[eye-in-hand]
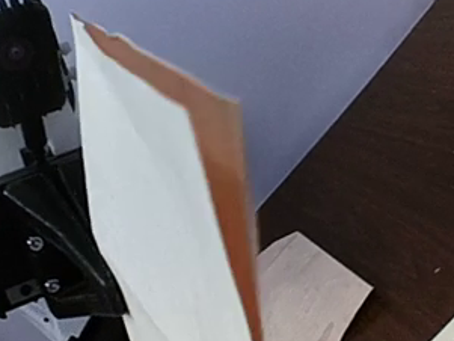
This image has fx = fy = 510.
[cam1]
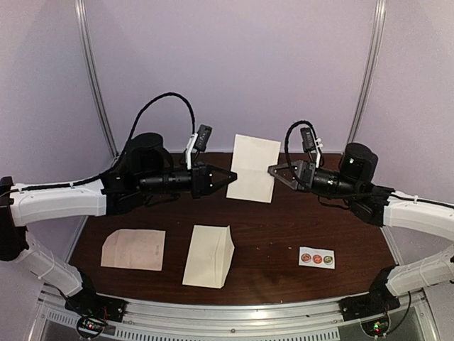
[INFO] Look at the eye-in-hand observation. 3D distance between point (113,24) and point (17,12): 56.5 cm
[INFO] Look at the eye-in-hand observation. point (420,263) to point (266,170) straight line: 40.5 cm
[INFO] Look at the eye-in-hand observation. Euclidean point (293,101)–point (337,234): 29.7 cm
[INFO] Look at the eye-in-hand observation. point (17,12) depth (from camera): 18.4 cm
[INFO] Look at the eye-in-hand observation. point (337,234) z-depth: 60.7 cm
